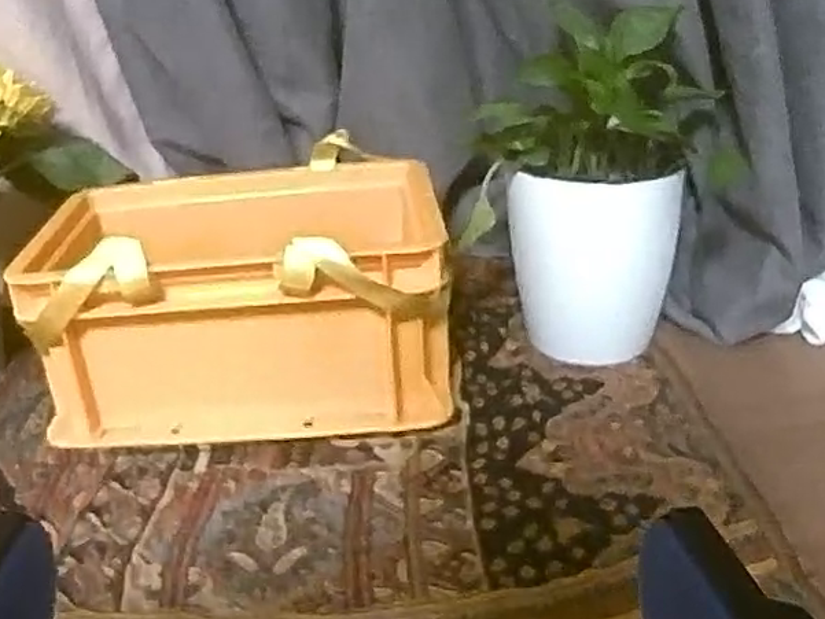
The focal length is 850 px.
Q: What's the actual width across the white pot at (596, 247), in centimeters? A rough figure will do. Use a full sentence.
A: To grasp the white pot at (596, 247), the gripper must open about 12 cm.
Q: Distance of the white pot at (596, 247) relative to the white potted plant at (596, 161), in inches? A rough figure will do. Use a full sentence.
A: Going straight from the white potted plant at (596, 161) to the white pot at (596, 247) covers 3 in.
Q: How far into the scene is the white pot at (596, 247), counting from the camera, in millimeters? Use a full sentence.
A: The camera sees the white pot at (596, 247) at a depth of 596 mm.
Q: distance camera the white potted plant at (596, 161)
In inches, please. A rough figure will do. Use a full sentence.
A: In camera coordinates, the white potted plant at (596, 161) has a depth of 24 in.
